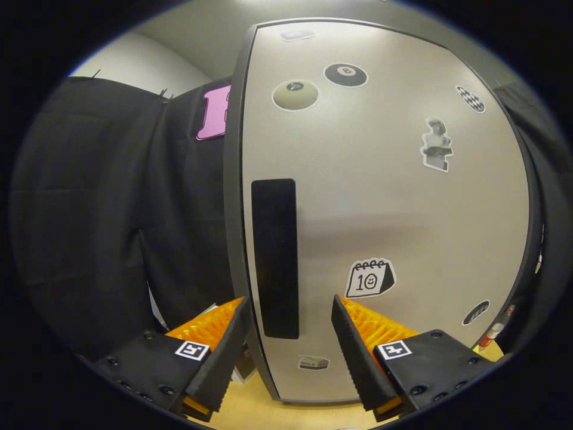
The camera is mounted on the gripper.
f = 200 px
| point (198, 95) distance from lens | 0.754 m. |
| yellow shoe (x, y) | Not in this picture. |
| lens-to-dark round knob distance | No dark round knob in view. |
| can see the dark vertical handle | Yes. |
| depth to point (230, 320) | 0.103 m. |
